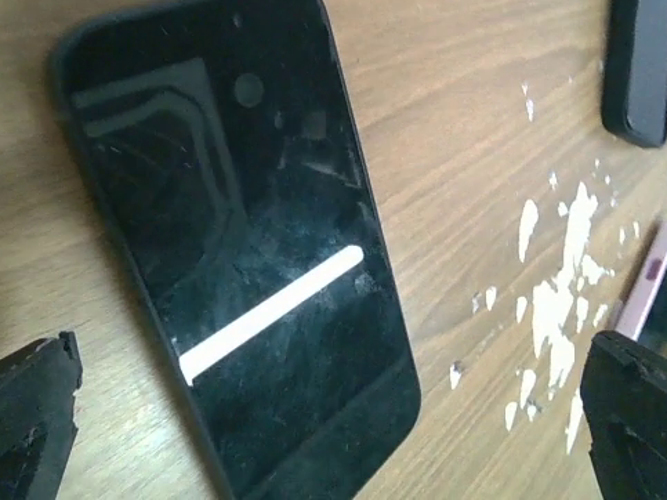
### Is the gripper pointing at the phone located at (205,107) tightly enough, meaning within 3 centimeters?
Nope.

### In the gripper's frame of reference, is the black case located at (624,54) up or down from the jaws' axis, and how much?
0.5 centimeters up.

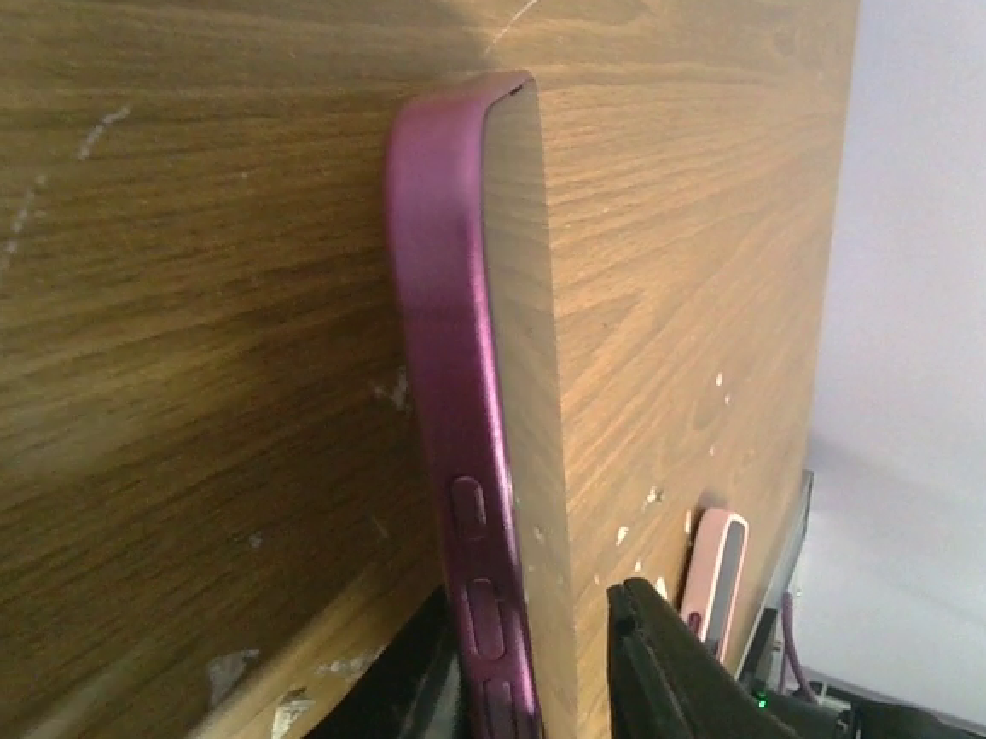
### In the gripper's frame of reference, is the pink-cased phone located at (437,135) up or down from the jaws' axis, and how much?
6.6 centimeters up.

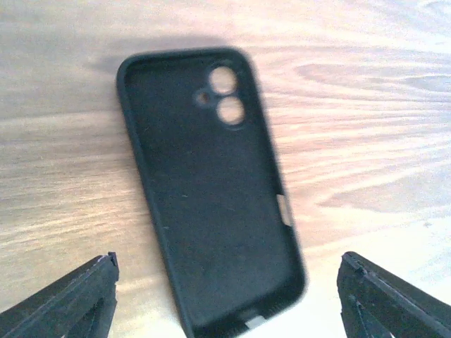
### In the gripper's frame of reference, is the thin case lip located at (188,53) up or down from the jaws' axis, and how much?
6.6 centimeters up.

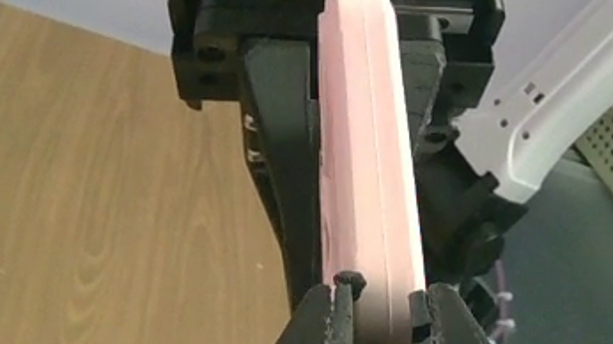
### In the gripper's frame of reference, is the pink phone case located at (371,226) up or down from the jaws' axis, and how much?
1.1 centimeters up.

